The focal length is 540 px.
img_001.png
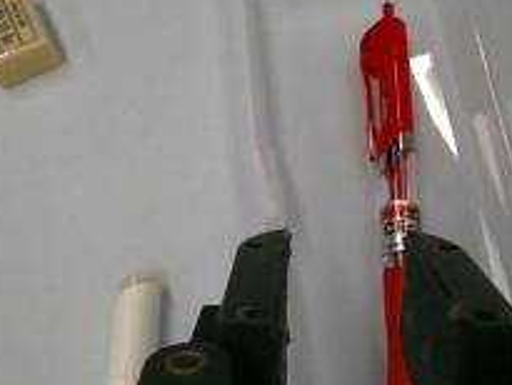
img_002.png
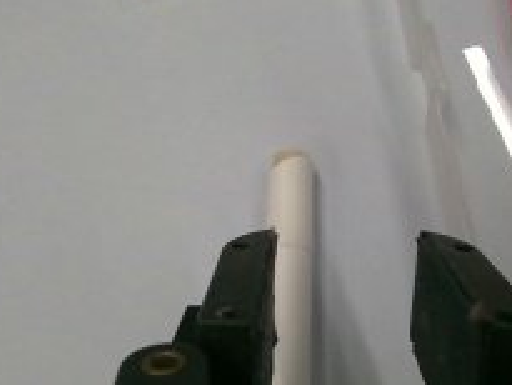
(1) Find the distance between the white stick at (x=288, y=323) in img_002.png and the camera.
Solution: 13.5 cm.
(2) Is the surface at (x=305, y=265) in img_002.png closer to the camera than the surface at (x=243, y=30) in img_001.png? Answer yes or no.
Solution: Yes.
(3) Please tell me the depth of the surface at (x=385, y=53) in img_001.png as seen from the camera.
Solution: 17.8 cm.
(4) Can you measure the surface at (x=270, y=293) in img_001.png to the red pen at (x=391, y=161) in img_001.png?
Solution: 9.4 cm.
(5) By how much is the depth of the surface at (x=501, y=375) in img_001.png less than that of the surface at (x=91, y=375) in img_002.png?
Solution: 7.6 cm.
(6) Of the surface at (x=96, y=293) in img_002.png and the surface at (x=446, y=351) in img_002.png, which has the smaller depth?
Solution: The surface at (x=446, y=351) in img_002.png.
